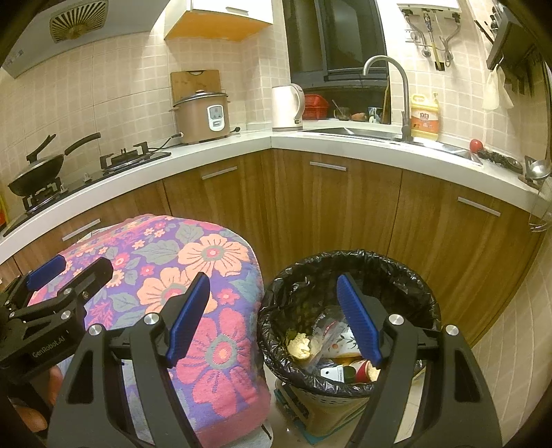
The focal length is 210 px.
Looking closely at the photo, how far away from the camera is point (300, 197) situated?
0.836 m

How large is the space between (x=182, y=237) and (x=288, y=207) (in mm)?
601

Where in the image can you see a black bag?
[348,272]

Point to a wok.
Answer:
(38,169)

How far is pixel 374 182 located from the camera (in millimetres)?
580

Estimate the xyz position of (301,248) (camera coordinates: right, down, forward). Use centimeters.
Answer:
(11.9, 11.0, 95.4)

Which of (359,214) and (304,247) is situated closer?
(359,214)

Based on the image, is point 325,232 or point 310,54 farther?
point 310,54

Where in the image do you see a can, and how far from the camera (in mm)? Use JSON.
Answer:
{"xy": [362, 372], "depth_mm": 287}

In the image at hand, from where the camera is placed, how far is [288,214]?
927 mm

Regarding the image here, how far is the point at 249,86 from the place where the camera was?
1.176m

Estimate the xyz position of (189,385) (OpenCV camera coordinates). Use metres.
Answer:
(-0.078, 0.146, 0.139)

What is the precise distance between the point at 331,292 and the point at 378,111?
103.6cm

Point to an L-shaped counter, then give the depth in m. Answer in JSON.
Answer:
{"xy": [311, 141], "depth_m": 0.677}

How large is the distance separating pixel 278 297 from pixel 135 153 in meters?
0.806

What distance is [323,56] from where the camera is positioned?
3.333 ft

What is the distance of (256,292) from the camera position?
276 mm

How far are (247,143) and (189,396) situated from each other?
2.494 feet

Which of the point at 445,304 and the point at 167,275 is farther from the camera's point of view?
the point at 445,304

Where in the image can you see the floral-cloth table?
(190, 274)

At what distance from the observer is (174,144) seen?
101.9 cm

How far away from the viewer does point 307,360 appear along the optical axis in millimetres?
314
